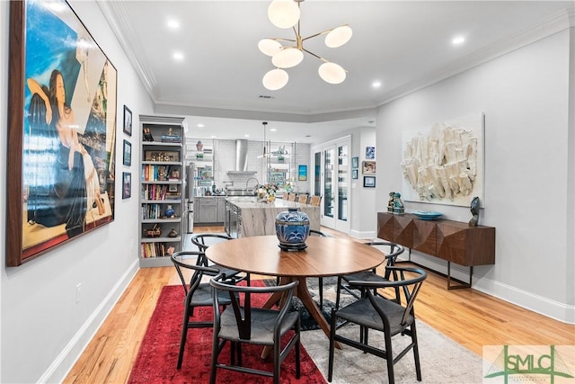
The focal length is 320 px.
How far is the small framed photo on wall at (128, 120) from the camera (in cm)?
368.4
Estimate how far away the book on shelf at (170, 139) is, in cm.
476.2
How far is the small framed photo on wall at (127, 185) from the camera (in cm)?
369.3
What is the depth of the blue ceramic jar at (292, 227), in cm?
241.0
